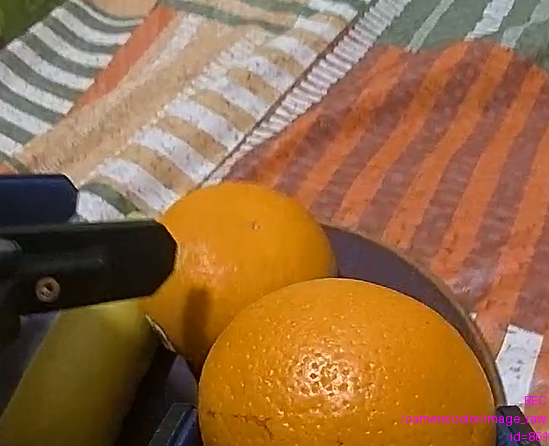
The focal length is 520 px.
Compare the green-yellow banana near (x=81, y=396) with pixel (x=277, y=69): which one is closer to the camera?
It's the green-yellow banana near (x=81, y=396).
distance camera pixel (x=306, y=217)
Its depth is about 16.5 centimeters.
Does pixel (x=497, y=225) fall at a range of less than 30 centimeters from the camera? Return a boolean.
true
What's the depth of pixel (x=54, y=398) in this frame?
14.3 centimeters or so.
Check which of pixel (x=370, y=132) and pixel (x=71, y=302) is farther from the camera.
Pixel (x=370, y=132), it's more distant.
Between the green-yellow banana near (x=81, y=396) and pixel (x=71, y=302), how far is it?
It comes to 6.3 centimeters.
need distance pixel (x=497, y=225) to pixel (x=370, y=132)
I get 8.5 centimeters.
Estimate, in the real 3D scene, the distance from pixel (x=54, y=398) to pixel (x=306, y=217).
9.8 centimeters or so.
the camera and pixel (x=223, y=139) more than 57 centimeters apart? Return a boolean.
false
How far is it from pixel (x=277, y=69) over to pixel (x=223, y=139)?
My estimate is 5.6 centimeters.
